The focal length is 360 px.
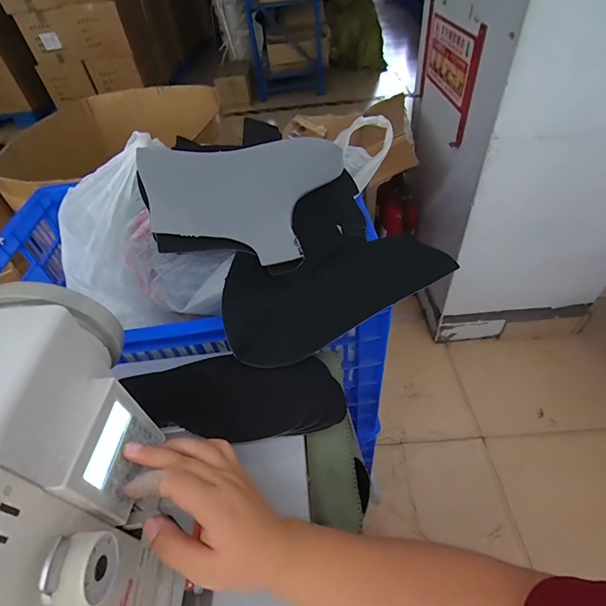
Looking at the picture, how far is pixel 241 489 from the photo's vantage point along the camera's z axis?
0.949ft

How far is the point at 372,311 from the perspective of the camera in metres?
0.454

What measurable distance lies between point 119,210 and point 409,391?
3.492 feet

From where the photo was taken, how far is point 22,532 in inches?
7.80

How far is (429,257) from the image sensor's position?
48.1 centimetres

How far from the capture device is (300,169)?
0.550m

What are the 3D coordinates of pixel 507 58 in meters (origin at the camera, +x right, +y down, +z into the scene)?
(0.397, -0.476, 0.700)

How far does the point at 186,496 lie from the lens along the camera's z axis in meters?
0.261

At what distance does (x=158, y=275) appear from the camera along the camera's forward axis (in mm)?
513

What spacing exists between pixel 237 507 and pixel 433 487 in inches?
36.94

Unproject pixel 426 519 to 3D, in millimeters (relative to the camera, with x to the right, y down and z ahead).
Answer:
(330, 579, 964)

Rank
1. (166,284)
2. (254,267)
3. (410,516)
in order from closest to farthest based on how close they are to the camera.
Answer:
(254,267) < (166,284) < (410,516)

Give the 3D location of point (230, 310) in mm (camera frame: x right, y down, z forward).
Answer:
(-83, 8, 414)

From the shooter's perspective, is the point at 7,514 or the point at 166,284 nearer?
the point at 7,514

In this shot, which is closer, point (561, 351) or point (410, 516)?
point (410, 516)

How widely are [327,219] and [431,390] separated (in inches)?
38.58

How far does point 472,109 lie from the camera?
872 millimetres

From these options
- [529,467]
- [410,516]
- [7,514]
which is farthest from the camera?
[529,467]

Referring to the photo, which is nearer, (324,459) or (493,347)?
(324,459)

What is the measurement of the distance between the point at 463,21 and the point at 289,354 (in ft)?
3.111

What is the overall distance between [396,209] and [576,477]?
1.001 meters

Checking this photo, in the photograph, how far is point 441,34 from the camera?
100.3cm

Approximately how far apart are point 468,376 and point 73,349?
52.33 inches
